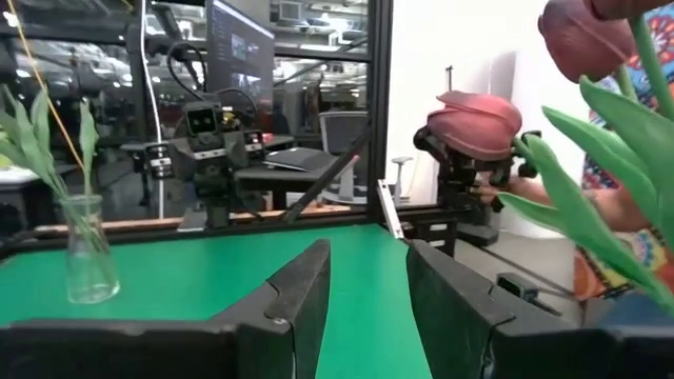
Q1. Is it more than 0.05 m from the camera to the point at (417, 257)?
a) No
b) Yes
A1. b) Yes

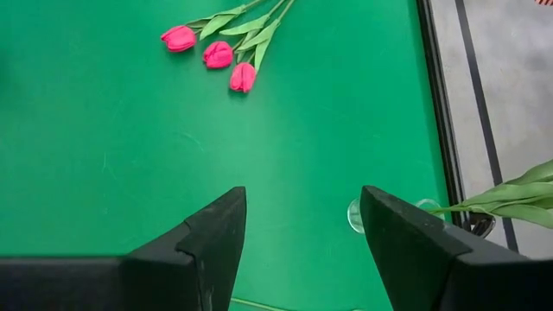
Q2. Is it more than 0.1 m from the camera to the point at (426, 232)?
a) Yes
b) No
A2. b) No

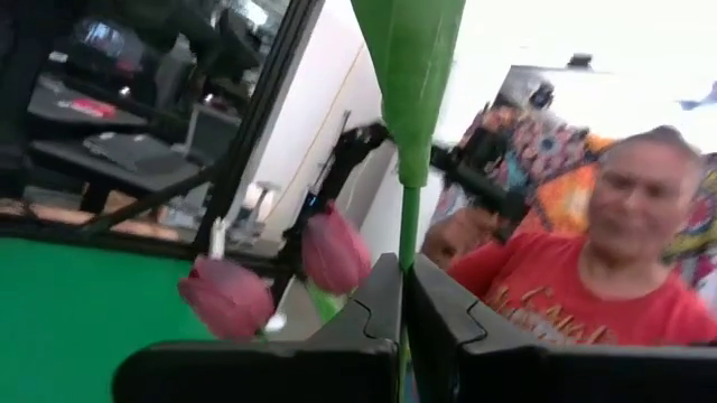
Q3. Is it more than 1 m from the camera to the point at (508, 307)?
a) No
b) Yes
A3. a) No

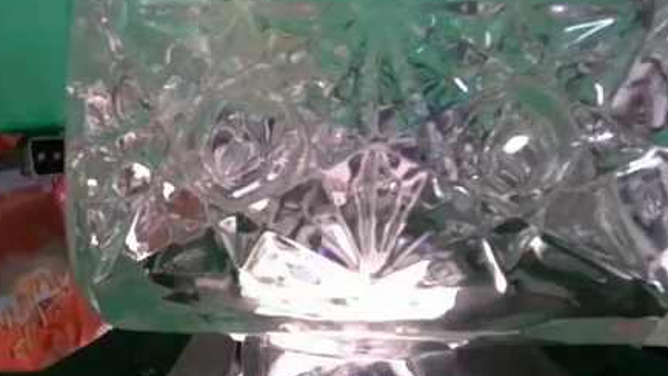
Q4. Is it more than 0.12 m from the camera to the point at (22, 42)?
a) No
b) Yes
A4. b) Yes

